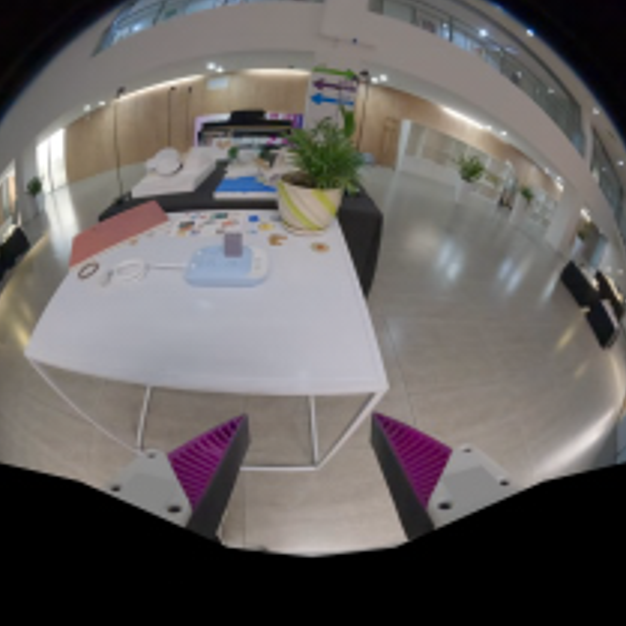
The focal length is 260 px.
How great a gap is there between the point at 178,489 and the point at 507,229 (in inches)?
245.90

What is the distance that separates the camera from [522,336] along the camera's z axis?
5.963ft

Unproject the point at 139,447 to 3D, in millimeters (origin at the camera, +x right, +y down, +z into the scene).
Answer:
(-823, 632, 902)

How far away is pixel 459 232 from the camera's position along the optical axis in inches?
126.32

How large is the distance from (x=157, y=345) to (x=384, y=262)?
2113 millimetres

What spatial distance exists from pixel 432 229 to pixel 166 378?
343.9 cm

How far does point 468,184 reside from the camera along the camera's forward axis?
4.06 m

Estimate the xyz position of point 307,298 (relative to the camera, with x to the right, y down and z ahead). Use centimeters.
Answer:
(-1.2, -3.1, 53.0)

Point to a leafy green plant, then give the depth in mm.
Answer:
[324,166], 552 mm

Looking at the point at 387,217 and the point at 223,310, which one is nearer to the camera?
the point at 223,310

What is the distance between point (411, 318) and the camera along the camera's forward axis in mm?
1753

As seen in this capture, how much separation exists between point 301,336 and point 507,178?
785.5 cm

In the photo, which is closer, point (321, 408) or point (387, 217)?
point (321, 408)

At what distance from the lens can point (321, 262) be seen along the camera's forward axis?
0.63m

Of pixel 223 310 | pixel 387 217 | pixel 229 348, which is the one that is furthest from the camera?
pixel 387 217

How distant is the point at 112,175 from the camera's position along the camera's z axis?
345.8cm

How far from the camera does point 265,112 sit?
3019 millimetres

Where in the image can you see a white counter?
[232,339]

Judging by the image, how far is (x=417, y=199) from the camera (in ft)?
12.86
